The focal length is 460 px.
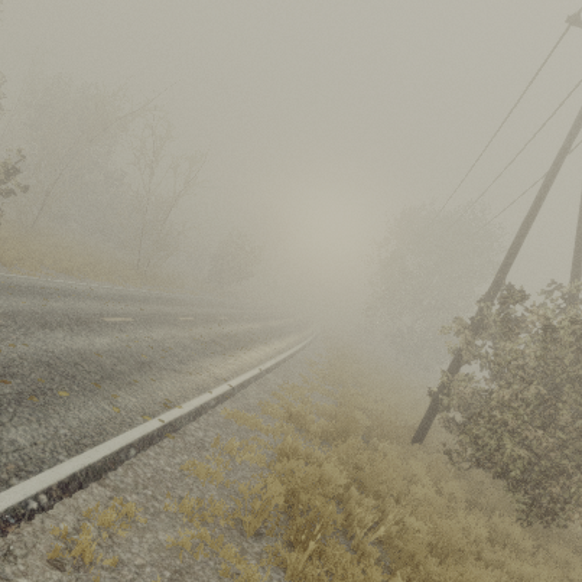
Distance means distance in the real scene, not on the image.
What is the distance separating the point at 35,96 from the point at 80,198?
9.22 m

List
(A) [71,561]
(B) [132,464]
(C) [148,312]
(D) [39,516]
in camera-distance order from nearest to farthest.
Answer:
(A) [71,561], (D) [39,516], (B) [132,464], (C) [148,312]

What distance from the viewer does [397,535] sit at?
255 inches

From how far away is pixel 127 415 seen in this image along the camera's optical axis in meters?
6.47

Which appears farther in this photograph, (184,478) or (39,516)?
(184,478)

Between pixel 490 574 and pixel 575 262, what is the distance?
905 cm

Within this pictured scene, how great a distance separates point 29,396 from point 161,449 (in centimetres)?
183

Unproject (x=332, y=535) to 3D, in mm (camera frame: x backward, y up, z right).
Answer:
(-5983, -3176, 520)

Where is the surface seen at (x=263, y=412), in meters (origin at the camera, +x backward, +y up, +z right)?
(-9.88, -2.63, -0.63)

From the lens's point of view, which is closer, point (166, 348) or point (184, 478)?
point (184, 478)

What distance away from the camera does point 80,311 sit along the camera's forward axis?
11.1 meters

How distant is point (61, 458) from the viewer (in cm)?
469

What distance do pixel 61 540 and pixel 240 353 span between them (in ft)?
36.7

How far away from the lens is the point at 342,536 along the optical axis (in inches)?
239

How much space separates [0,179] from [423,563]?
681 inches

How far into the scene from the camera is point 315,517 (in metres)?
5.30

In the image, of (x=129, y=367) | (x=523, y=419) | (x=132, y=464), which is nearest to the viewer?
(x=132, y=464)

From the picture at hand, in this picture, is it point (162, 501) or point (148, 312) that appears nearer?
point (162, 501)

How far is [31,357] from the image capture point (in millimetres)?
6827

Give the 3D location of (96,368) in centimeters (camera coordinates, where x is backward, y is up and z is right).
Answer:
(-762, -134, -334)

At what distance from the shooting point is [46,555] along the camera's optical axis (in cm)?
354

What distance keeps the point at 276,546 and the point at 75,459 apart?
2.36 m
